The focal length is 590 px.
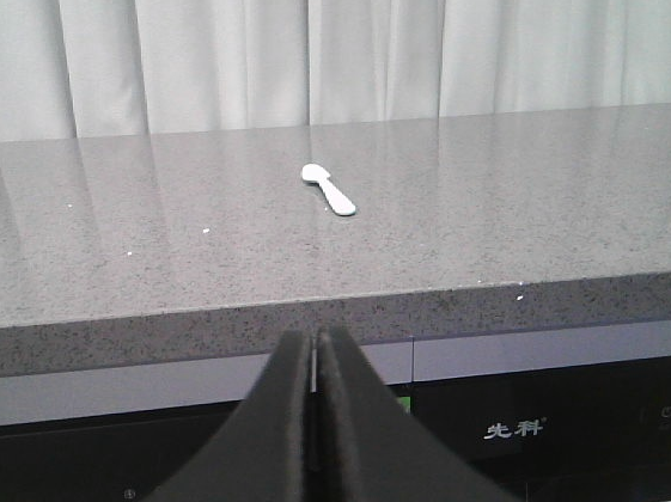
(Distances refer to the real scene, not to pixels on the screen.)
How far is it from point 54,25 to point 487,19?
2.311 feet

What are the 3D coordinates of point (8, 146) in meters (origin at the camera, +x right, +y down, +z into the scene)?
(-0.525, -0.168, 0.938)

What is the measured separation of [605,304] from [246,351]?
273mm

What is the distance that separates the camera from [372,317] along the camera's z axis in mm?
446

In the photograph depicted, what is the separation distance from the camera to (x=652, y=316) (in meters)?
0.477

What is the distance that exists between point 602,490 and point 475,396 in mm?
170

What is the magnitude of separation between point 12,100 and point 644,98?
110.1 cm

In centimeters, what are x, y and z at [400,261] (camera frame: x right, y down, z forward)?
(5.2, 0.8, 49.0)

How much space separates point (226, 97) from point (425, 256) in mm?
631

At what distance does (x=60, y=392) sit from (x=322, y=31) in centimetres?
72.2

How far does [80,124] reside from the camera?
3.218 feet

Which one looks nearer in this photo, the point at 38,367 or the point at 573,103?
the point at 38,367

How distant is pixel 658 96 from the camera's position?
3.628 feet

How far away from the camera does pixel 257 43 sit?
3.167 feet

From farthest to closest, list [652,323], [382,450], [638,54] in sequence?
[638,54] > [652,323] > [382,450]

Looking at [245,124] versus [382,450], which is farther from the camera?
[245,124]

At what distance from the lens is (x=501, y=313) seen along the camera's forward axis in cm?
45.9

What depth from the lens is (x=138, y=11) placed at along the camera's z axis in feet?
3.023

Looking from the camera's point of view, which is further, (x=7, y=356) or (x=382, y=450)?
(x=7, y=356)

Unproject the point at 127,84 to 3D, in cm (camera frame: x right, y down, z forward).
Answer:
(-34.6, -27.7, 96.9)

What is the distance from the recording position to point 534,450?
1.758 feet

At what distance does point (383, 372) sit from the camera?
18.96 inches

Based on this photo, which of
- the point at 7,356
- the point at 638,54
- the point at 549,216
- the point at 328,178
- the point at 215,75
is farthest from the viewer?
the point at 638,54
